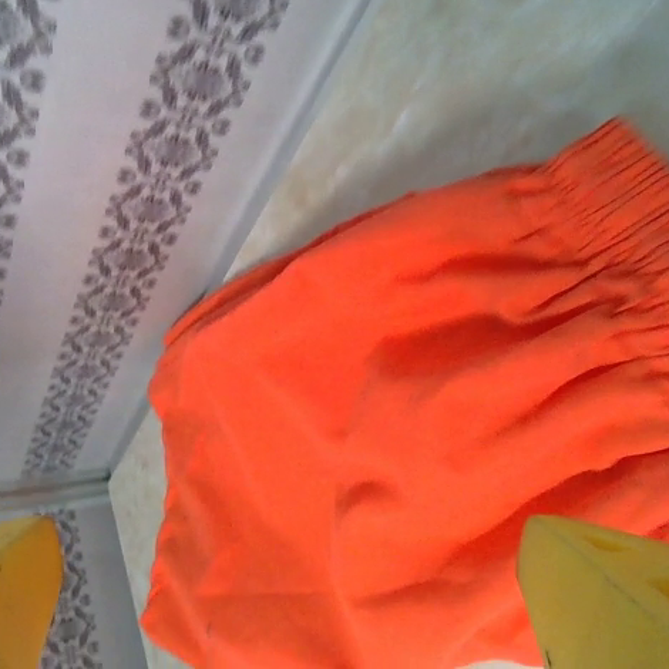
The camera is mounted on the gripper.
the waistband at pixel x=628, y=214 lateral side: Right.
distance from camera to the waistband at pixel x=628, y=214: 0.191 m.
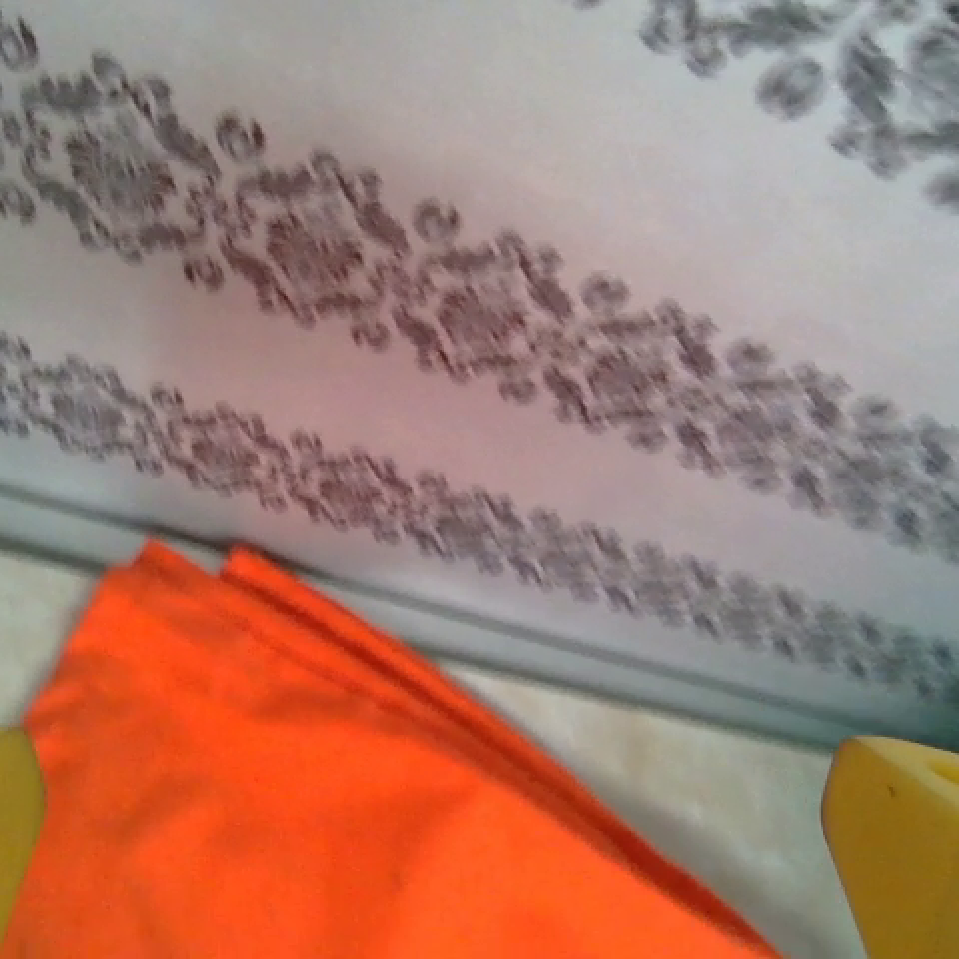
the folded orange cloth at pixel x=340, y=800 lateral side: Left.
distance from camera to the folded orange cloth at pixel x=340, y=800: 0.349 m.
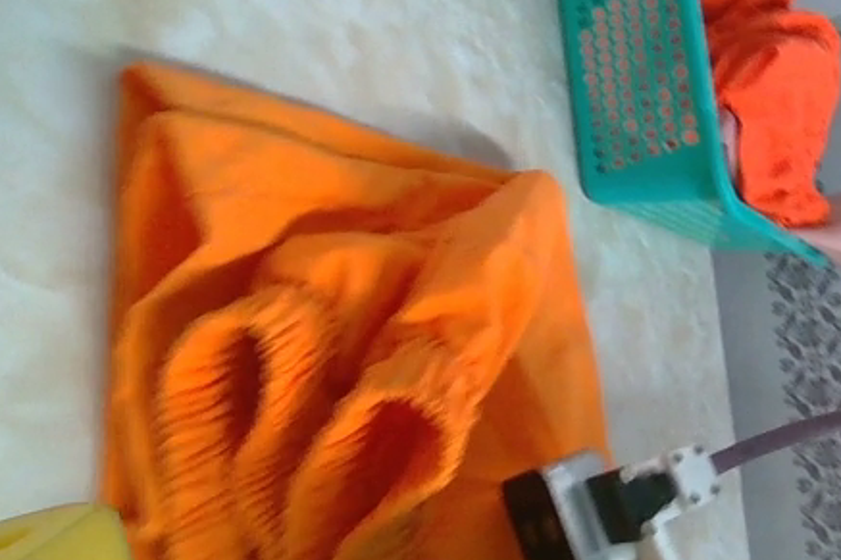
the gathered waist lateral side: Left.
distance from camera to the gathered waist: 0.227 m.
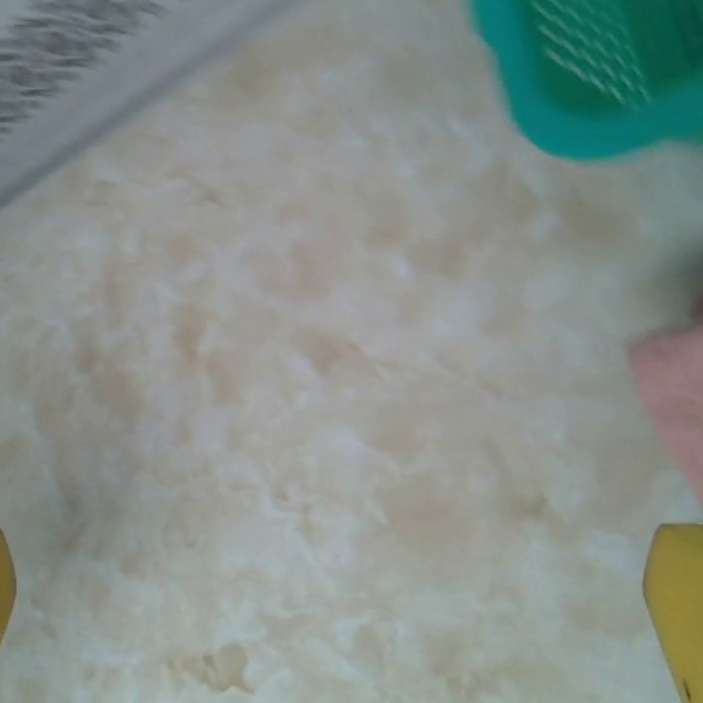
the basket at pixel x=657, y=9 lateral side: Right.
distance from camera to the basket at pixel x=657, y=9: 0.280 m.
